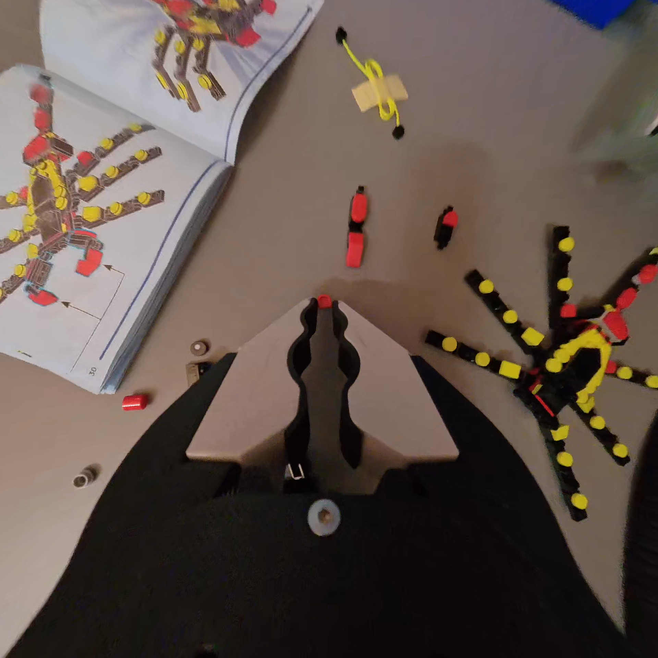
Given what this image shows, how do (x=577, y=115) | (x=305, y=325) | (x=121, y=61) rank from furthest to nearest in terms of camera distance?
(x=577, y=115) > (x=121, y=61) > (x=305, y=325)

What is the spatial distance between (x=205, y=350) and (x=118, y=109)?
0.13 m

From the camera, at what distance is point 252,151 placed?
15.8 cm

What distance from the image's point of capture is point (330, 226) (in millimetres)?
162

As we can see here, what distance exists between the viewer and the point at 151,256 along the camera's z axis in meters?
0.13

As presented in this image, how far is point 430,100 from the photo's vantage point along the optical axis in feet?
0.59

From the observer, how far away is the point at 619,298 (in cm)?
17.6

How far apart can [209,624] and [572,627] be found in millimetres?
51

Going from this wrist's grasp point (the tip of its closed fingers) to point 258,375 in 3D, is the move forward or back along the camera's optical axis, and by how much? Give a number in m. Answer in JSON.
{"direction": "back", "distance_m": 0.066}

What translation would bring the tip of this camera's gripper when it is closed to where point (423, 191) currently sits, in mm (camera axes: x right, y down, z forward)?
(59, -73, 21)

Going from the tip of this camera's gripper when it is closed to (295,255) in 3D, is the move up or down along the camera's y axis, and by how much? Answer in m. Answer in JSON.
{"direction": "up", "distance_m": 0.027}

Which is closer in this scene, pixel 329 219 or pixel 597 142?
pixel 329 219

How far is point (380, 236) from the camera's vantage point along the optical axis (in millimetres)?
167

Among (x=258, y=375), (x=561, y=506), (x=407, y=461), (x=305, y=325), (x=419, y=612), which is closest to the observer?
(x=419, y=612)

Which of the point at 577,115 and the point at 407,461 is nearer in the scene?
the point at 407,461

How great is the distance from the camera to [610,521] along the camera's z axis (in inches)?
6.94

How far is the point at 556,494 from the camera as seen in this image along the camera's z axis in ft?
0.56

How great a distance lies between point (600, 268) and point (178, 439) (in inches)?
10.47

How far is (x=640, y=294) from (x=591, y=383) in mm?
97

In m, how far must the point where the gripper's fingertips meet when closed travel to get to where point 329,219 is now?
0.05

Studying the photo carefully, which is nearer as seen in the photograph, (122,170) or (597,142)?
(122,170)

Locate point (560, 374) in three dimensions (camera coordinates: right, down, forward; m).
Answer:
(0.131, 0.026, 0.156)

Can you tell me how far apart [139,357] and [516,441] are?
8.67 inches

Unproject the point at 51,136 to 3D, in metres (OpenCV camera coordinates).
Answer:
(-0.127, -0.088, 0.127)

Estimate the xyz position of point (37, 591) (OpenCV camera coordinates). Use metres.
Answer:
(-0.132, 0.119, 0.125)

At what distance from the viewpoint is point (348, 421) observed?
75mm

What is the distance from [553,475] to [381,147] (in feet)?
0.76
